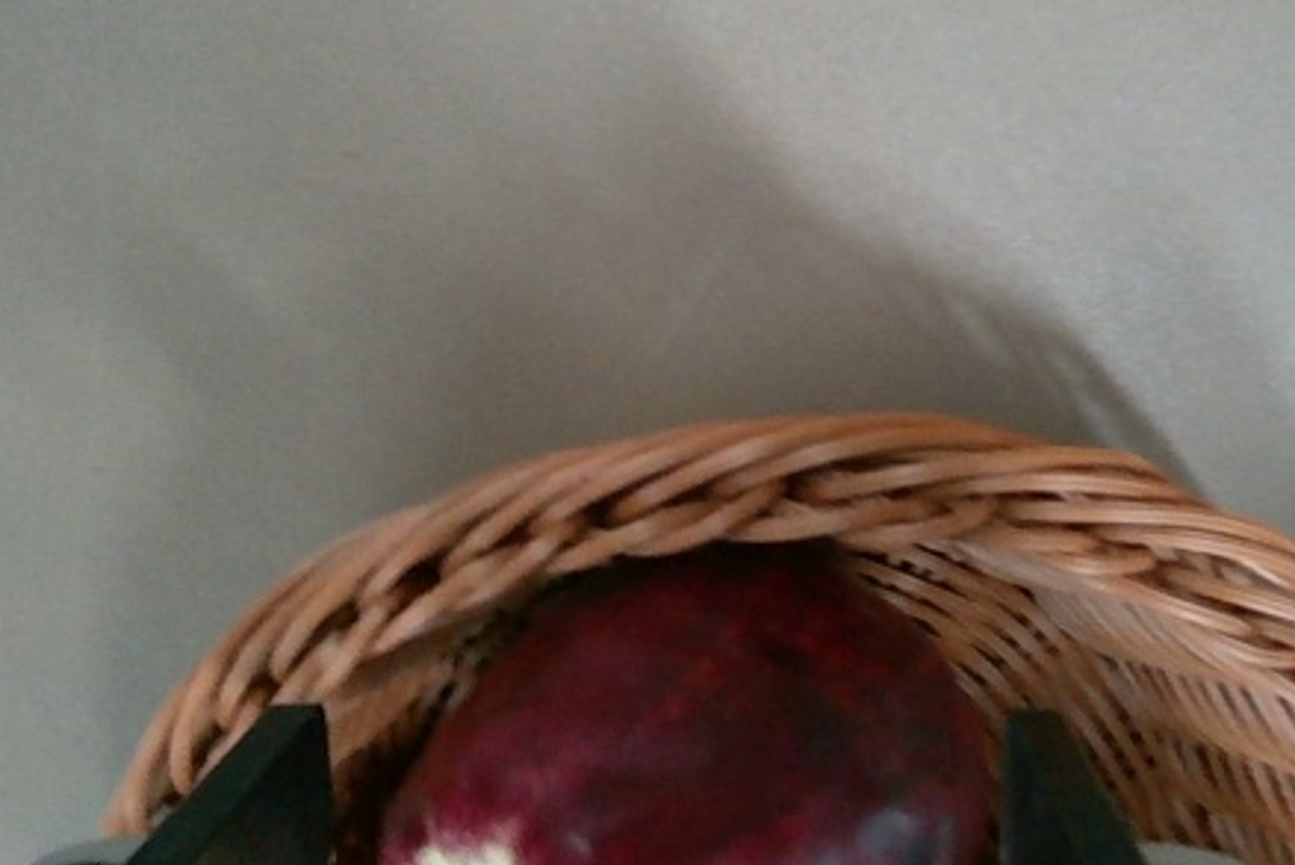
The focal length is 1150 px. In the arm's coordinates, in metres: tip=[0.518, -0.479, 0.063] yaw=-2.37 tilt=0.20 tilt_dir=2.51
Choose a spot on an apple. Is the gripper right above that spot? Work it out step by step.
Apple: pixel (685, 804)
Spot straight below the gripper: (666, 775)
Offset right in the picture ≈ 0.003 m
Offset up in the picture ≈ 0.004 m
Picture right, in the arm's axes = (cos(yaw), sin(yaw)) = (cos(-2.37), sin(-2.37)) = (-0.717, -0.697)
Picture up, in the arm's axes = (-sin(yaw), cos(yaw)) = (0.697, -0.717)
Move = offset right · picture right + offset up · picture up = 0.003 · (-0.717, -0.697) + 0.004 · (0.697, -0.717) = (0.001, -0.005) m
New position = tip + move = (0.518, -0.479) + (0.001, -0.005) = (0.519, -0.484) m
Length of the move = √(0.001² + (-0.005)²) = 0.005 m
Lined up (within 0.02 m)? 0.005 < 0.02, so yes
